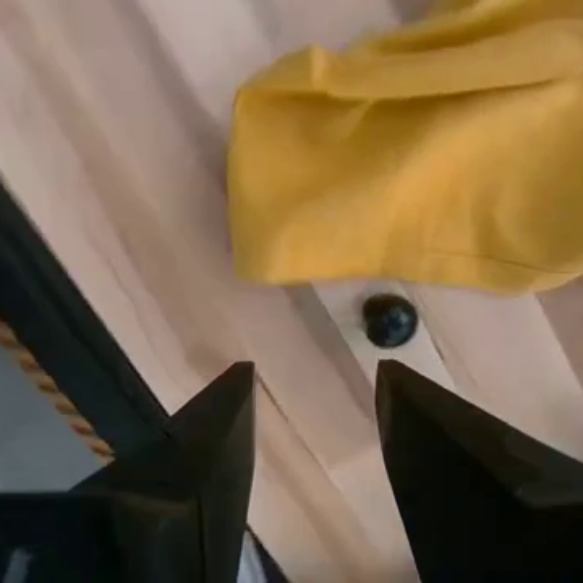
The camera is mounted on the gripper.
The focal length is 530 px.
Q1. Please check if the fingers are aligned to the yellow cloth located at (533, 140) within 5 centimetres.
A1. No

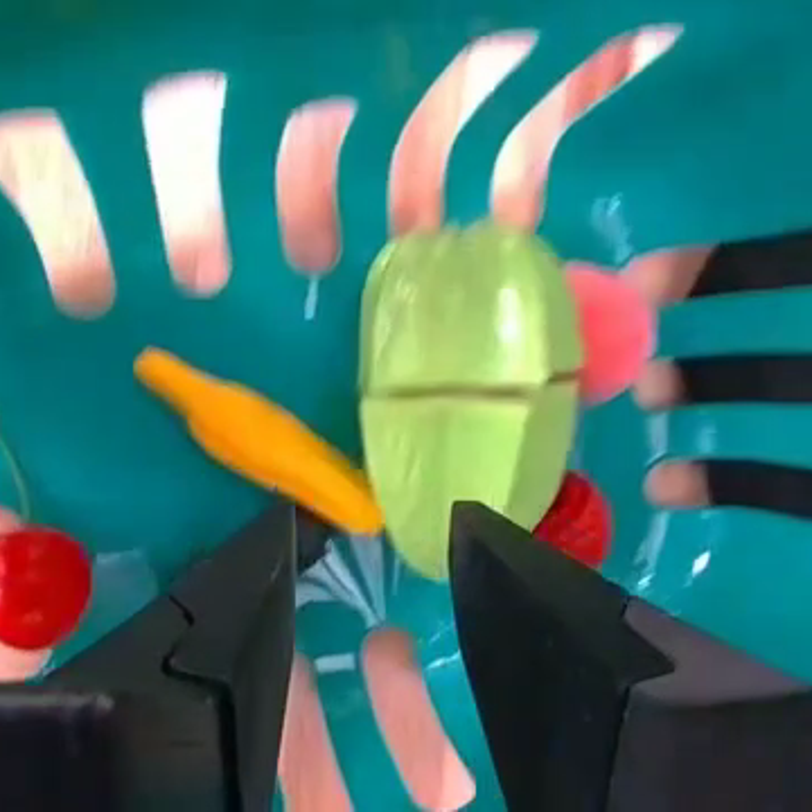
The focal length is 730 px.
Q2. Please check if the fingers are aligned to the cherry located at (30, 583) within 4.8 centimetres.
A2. No

